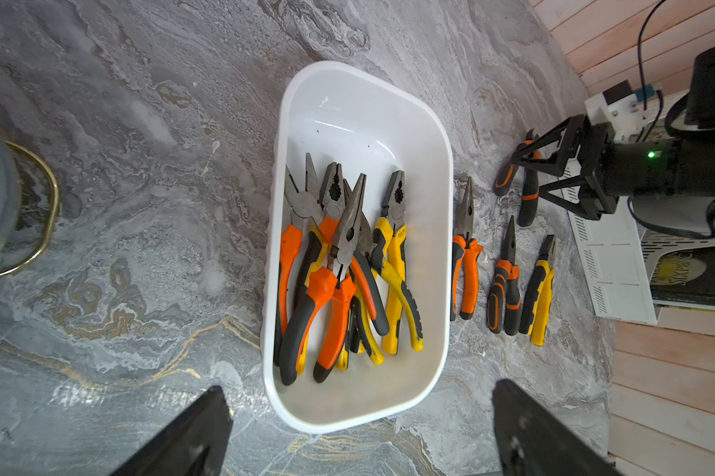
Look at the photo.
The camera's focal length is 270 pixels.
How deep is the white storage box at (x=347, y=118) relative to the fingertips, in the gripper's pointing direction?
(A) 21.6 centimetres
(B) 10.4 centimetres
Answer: (A) 21.6 centimetres
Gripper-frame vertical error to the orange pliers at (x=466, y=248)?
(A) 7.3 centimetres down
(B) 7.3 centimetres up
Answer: (A) 7.3 centimetres down
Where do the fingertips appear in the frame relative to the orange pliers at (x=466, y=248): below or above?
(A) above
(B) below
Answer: (B) below
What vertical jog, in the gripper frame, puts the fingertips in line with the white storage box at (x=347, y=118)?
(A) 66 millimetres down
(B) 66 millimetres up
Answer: (B) 66 millimetres up
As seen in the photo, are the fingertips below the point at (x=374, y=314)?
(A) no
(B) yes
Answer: (B) yes
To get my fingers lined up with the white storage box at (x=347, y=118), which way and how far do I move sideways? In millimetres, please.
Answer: 12 millimetres left
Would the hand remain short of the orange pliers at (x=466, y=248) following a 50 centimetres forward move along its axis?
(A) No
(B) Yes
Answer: (A) No
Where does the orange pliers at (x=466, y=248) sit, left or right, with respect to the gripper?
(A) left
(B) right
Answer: (B) right
